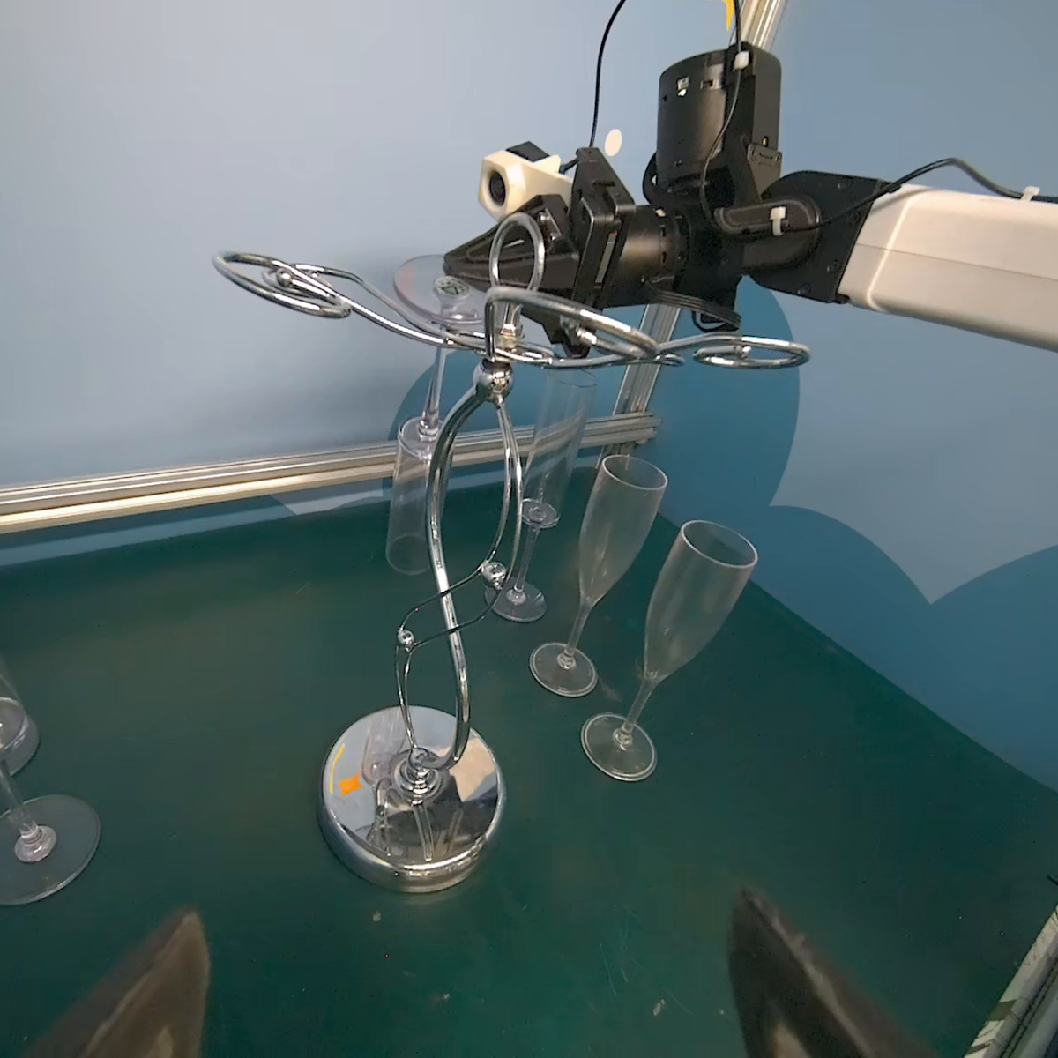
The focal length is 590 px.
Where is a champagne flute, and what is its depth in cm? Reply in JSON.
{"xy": [712, 556], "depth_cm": 42.2}
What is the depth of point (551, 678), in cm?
57.4
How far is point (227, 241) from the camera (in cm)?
53.0
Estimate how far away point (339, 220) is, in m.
0.569
